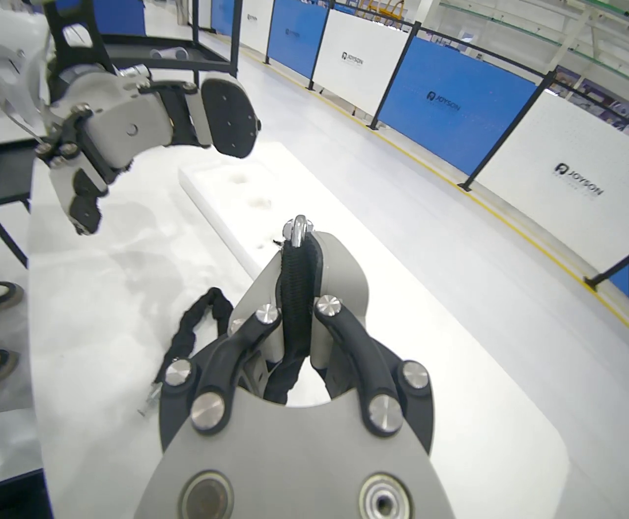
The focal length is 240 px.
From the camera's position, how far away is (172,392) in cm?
6.6

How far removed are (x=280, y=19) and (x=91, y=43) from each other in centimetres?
470.4

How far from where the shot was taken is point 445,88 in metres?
2.354

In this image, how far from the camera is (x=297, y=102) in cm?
301.2

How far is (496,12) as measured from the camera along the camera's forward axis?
247.2 cm

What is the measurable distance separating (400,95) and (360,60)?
728 mm

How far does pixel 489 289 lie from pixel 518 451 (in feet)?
4.934

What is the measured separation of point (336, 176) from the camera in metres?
1.981

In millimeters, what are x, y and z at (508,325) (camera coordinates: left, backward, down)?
(-1201, -1325, 444)

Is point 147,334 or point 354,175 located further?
point 354,175

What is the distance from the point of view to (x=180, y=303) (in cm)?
33.1

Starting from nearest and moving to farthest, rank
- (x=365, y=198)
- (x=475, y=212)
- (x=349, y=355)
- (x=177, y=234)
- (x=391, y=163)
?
(x=349, y=355) → (x=177, y=234) → (x=365, y=198) → (x=475, y=212) → (x=391, y=163)

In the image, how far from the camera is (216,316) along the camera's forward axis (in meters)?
0.325

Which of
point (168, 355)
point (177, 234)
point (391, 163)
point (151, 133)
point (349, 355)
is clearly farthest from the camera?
point (391, 163)

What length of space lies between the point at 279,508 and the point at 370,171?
2388mm

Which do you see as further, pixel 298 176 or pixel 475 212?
pixel 475 212

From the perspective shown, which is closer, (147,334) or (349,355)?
(349,355)

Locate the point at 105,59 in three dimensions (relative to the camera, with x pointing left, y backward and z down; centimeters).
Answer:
(16.8, -18.2, -16.1)

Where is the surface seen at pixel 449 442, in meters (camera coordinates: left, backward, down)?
(-0.195, -0.298, 0.258)

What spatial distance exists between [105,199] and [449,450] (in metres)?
0.666

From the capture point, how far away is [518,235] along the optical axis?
212.6 centimetres

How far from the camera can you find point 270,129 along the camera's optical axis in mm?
2270

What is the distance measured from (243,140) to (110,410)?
0.996ft
